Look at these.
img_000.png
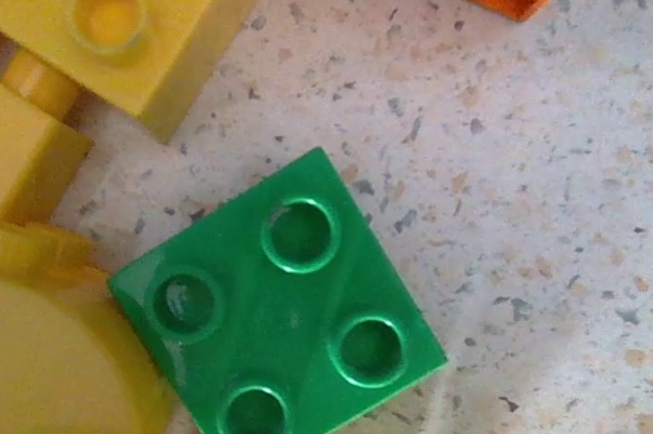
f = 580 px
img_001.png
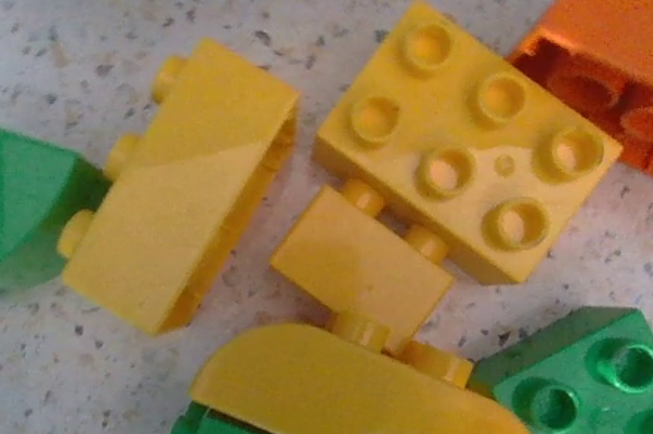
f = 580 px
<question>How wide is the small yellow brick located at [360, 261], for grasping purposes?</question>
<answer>0.019 m</answer>
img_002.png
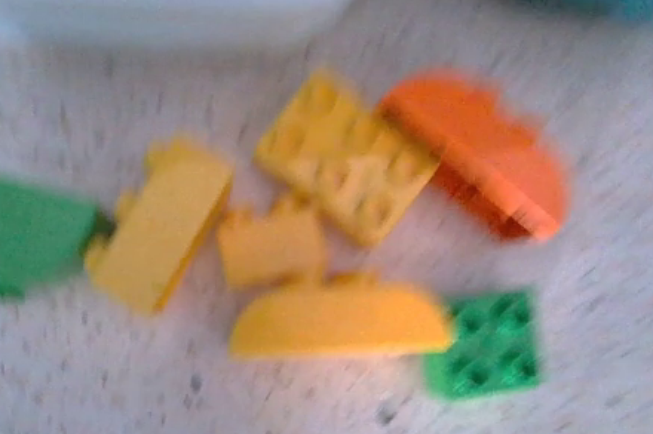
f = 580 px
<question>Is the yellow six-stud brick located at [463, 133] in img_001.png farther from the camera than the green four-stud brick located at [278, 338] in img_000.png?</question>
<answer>Yes</answer>
